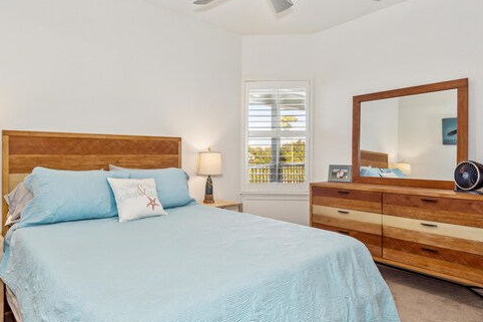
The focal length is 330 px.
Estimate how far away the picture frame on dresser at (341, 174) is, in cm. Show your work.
Endpoints: (328, 173), (351, 173)
True size ≈ 26.2 cm
Apparent size = 351 − 328 = 23 px
Distance from the camera = focal length × true size ÷ apparent size = 330 × 26.2 ÷ 23 = 375.9 cm
